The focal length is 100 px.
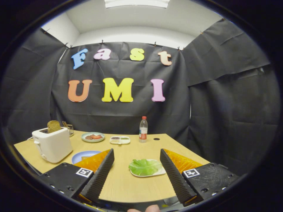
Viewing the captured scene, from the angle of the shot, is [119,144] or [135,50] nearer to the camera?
[119,144]

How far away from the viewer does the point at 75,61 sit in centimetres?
94.0

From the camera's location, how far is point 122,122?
1009 millimetres

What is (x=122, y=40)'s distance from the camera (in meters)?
1.053

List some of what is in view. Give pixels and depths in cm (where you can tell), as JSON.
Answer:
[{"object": "plastic bottle", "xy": [143, 129], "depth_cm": 68.1}, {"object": "blue plate", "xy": [79, 155], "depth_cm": 32.9}, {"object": "small white divided dish", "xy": [120, 140], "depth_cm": 68.6}, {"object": "wire rack", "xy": [68, 128]}, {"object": "pale green plate", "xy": [92, 137], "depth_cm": 65.5}, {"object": "white toaster", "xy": [52, 144]}]

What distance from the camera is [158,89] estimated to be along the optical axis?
3.551ft

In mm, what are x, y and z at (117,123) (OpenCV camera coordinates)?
(-255, 215, 999)

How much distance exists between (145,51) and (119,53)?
0.347m

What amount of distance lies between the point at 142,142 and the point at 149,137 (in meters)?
0.181

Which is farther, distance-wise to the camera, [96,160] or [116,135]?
[116,135]

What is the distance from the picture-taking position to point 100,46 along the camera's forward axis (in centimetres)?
100.8

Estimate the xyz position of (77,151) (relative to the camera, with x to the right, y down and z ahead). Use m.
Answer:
(-0.377, 0.304, 0.390)

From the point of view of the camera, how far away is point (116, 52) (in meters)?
1.044

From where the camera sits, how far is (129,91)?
1.058 meters

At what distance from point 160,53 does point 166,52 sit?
9.6 cm

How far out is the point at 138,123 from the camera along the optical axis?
103.7 cm

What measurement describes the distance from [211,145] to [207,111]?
40.2 cm
